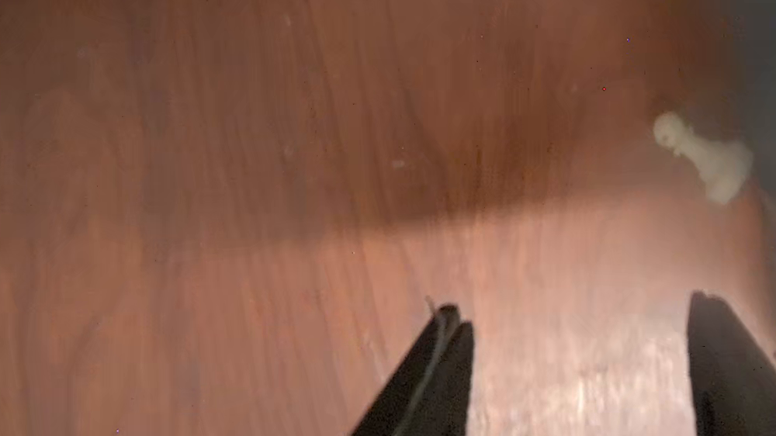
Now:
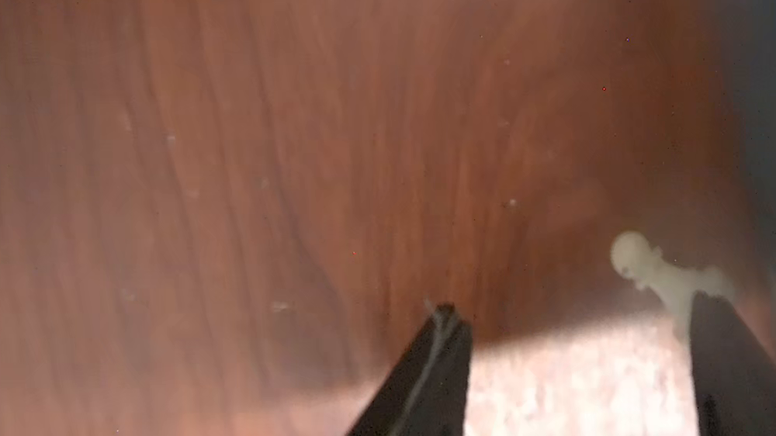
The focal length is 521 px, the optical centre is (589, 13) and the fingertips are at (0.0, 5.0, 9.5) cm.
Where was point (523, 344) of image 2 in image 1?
[584, 200]
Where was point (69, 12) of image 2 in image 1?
out of view
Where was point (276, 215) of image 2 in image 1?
[396, 92]
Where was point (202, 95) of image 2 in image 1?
[342, 0]
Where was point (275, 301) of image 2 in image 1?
[395, 159]
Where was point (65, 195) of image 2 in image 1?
[244, 75]
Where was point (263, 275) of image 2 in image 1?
[386, 139]
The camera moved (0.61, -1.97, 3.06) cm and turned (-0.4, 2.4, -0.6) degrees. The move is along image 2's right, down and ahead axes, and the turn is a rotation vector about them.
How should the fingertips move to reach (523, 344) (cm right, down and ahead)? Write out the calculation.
Same point in image 1: (584, 200)
Lens distortion: small
Without the rotation = (584, 200) rotated by (0.4, -2.4, 0.6) degrees = (560, 196)
Shift in y = 196 - 344 = -148 px
Pixels from centre = 196 - 13 = 183 px
Depth = (focal length · move down - pixels from centre · move ahead) / shift = (521 · (-1.97) - 183 · 3.06) / (-148) = (-1026.37 - 559.98) / (-148) = -1586.35 / (-148) = 10.7 cm
Right of the camera ≈ -1.3 cm
Down from the camera ≈ 6.4 cm
Offset = (right, down, depth) - fingertips = (-1.3, 6.4, 10.7) - (0.0, 5.0, 9.5) = (-1.3, 1.4, 1.2) cm
Would closing now pinch that exact spot? maybe
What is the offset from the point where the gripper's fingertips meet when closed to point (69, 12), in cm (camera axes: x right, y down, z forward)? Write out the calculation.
Same point in image 1: out of view, so can't triangulate
Depth by eye ≈ 9.8 cm
Right of the camera = (x - centre x) · depth / focal length = (69 - 589) · 9.8 / 521 = -9.8 cm
Down from the camera = (y - centre y) · depth / focal length = (12 - 13) · 9.8 / 521 = 0.0 cm
Offset = (right, down, depth) - fingertips = (-9.8, 0.0, 9.8) - (0.0, 5.0, 9.5) = (-9.8, -5.0, 0.3) cm
Would closing now pinch that exact spot? no
